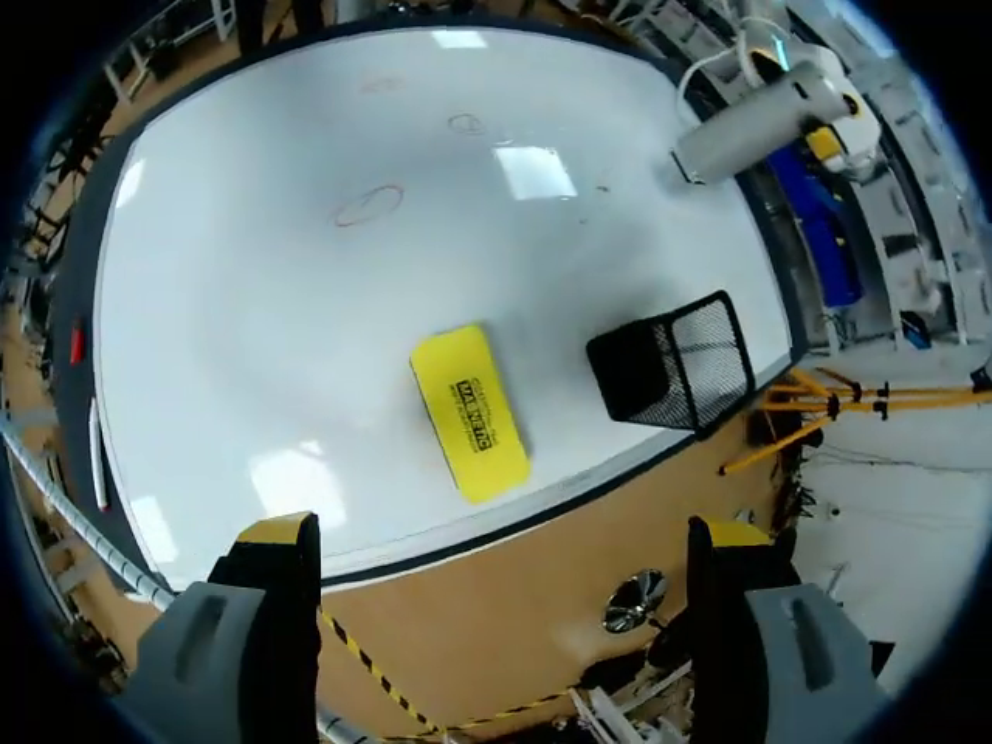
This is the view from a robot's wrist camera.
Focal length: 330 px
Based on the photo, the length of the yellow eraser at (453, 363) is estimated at eleven centimetres.
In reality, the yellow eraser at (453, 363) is five centimetres wide.
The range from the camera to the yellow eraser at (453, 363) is twenty centimetres.
